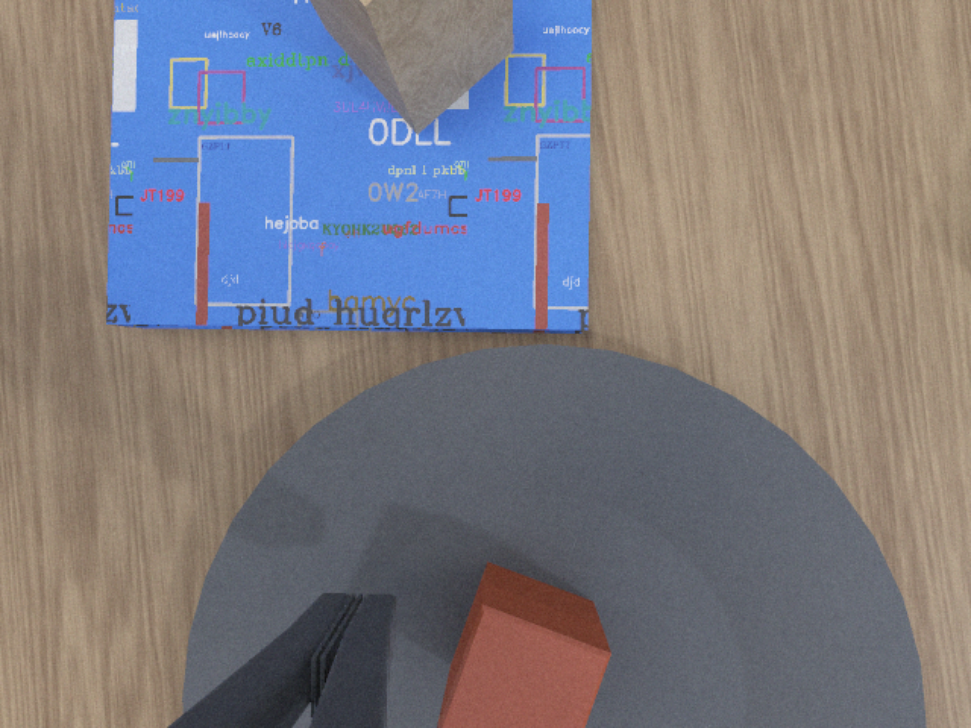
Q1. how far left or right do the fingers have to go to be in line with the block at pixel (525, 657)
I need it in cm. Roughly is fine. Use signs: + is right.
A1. 5

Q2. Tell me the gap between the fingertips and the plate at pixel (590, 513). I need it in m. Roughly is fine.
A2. 0.08

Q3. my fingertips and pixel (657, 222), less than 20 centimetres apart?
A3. yes

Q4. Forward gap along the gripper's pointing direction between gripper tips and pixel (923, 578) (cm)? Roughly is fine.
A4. 3

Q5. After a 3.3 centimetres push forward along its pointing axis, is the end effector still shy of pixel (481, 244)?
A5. no

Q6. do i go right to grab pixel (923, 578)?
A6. yes

